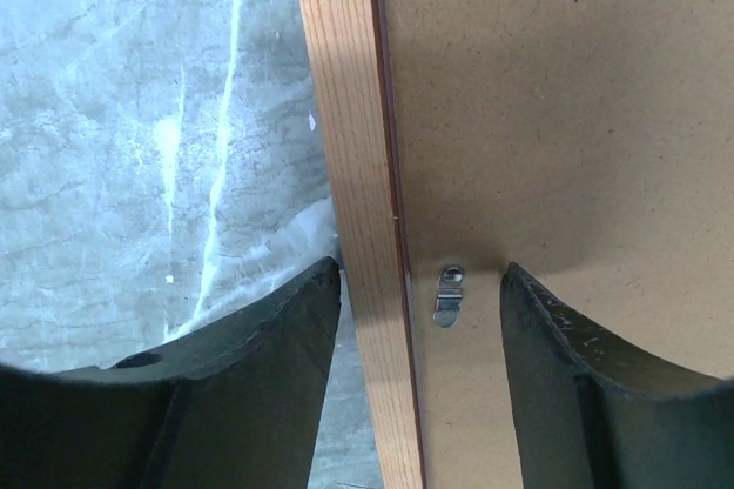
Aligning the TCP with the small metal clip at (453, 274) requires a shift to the right.
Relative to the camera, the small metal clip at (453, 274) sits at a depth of 6.0 inches.
